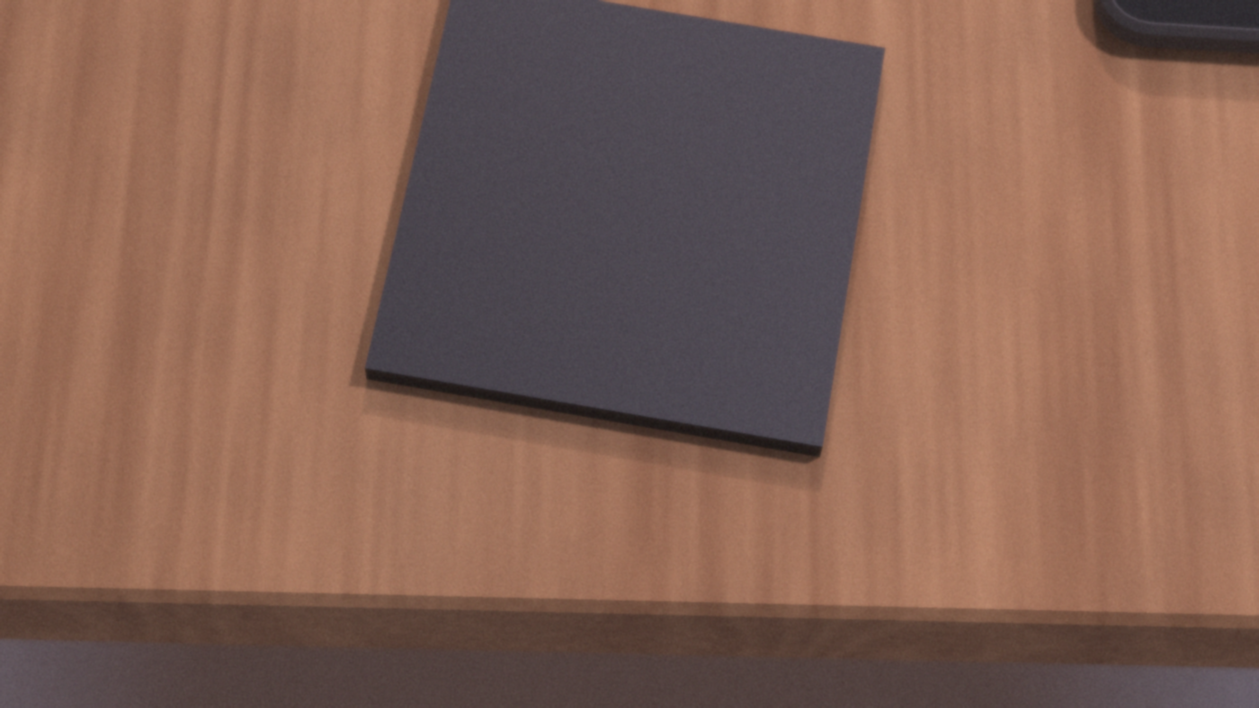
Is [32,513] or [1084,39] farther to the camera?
[1084,39]

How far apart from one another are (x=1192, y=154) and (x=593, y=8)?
4.88 inches

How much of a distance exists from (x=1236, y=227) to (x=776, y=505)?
11.0cm

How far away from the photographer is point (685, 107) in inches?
21.75

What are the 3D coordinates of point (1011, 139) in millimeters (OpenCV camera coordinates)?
(77, -43, 558)

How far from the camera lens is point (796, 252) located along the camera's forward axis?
1.772 feet

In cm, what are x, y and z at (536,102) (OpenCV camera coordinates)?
(-1.9, -5.0, 55.2)

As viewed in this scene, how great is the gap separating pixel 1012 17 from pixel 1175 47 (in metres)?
0.03

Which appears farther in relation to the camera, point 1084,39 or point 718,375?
point 1084,39

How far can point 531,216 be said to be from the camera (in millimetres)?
542

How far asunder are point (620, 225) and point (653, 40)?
4.2cm

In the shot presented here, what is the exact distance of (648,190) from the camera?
0.55 meters

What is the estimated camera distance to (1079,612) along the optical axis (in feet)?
1.70

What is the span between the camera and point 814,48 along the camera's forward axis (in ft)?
1.83

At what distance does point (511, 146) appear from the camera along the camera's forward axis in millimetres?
548

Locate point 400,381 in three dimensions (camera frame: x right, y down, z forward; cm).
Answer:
(-4.4, 0.5, 53.1)

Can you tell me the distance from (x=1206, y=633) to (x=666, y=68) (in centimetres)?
15.3

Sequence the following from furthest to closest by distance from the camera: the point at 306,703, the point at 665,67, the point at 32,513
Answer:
1. the point at 306,703
2. the point at 665,67
3. the point at 32,513

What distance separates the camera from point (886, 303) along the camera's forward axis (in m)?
0.54

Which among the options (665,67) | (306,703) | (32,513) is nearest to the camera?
(32,513)

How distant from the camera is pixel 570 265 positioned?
53.8cm

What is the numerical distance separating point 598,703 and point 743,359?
0.89 meters
